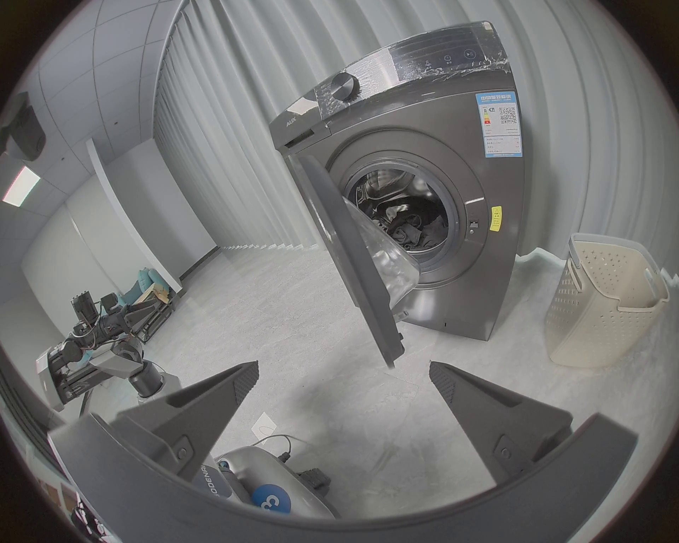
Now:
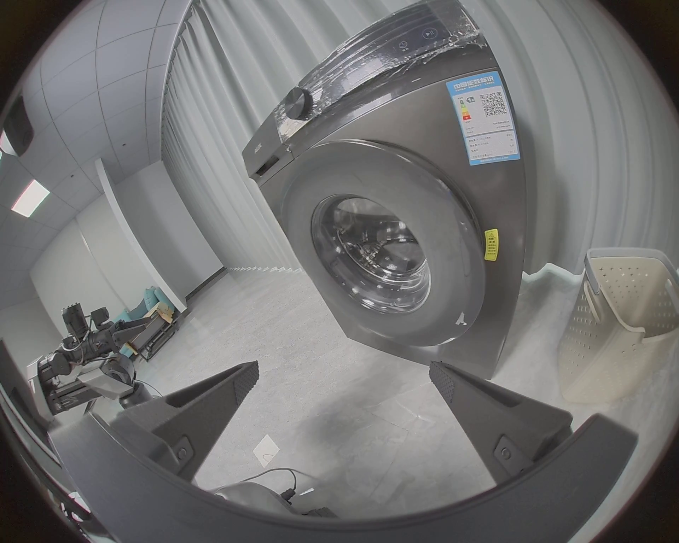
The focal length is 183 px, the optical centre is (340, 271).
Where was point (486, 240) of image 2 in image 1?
[492, 215]
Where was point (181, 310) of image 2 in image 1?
[177, 290]
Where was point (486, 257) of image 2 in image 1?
[491, 228]
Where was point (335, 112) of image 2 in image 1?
[380, 100]
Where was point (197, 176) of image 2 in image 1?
[194, 152]
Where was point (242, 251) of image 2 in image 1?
[239, 229]
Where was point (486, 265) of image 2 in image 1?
[490, 235]
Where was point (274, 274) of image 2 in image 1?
[273, 252]
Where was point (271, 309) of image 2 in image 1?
[274, 285]
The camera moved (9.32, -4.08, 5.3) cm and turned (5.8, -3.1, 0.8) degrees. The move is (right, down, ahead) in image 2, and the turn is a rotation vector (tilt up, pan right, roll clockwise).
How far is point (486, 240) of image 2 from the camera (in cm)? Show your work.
Same point in image 1: (492, 215)
Lens distortion: too large to triangulate
Depth by eye: about 23.1 cm
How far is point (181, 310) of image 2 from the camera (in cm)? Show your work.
Same point in image 1: (177, 290)
Lens distortion: too large to triangulate
Depth by eye: about 212.0 cm
